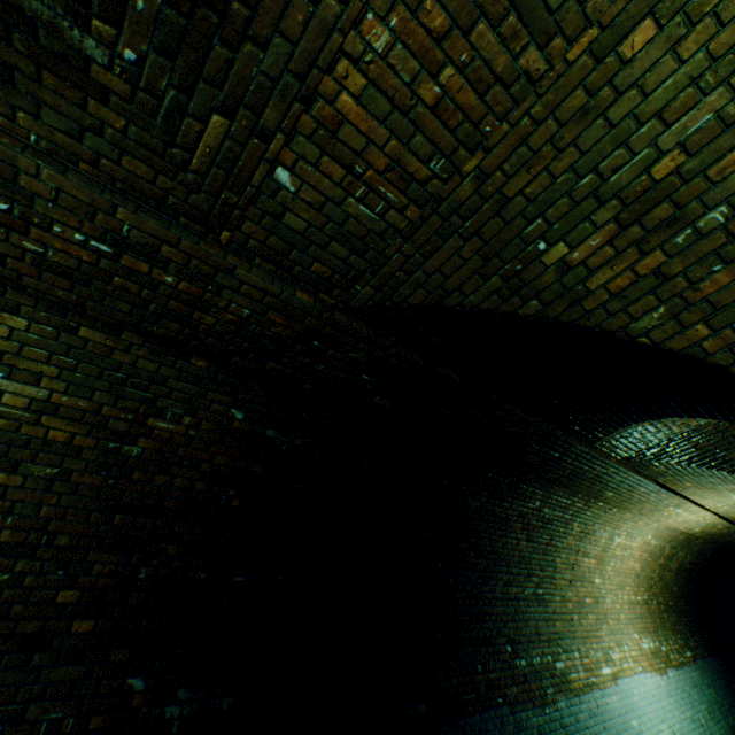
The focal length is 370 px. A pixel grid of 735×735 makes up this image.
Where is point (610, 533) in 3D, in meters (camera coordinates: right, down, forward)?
(5.02, 3.43, 7.59)

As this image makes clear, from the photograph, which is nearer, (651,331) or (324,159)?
(324,159)

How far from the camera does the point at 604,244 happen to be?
209 cm

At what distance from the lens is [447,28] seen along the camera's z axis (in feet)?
5.12

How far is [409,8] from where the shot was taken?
1.50 metres

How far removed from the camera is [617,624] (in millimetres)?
7828

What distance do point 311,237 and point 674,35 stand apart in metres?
1.90

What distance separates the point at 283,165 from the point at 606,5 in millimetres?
1571

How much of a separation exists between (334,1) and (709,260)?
217 centimetres

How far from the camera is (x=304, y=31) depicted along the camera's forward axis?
1.50 metres

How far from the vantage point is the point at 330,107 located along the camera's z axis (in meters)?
1.73

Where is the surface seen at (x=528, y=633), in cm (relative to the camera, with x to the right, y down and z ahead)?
(259, 428, 591)

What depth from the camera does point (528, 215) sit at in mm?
2117

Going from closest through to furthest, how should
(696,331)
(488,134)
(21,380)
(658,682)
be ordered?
(488,134) < (696,331) < (21,380) < (658,682)

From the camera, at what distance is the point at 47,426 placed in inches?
104

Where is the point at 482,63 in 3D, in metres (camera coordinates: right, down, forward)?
(0.52, -1.38, 1.67)

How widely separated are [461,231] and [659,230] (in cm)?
104

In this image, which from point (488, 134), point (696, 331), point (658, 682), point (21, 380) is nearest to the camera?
point (488, 134)

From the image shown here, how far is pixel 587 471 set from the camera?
17.2 feet

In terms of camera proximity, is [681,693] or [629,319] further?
[681,693]

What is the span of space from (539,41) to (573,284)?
122 cm

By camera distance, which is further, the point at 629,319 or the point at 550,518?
the point at 550,518

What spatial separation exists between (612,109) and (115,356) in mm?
3338
